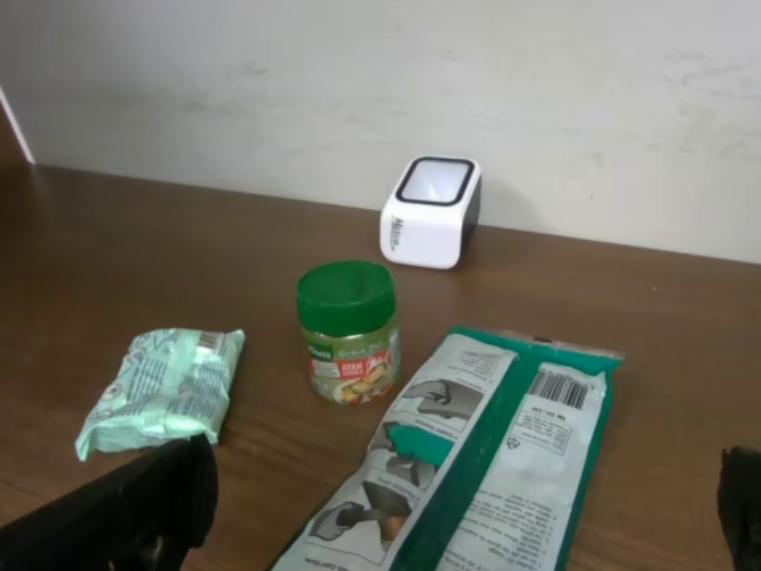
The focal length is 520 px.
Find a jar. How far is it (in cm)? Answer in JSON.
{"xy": [344, 287], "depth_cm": 34.0}
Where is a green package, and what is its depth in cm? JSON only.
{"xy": [162, 403], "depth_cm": 31.7}
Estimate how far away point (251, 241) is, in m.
0.617
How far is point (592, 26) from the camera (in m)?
0.517
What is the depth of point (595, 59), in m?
0.530
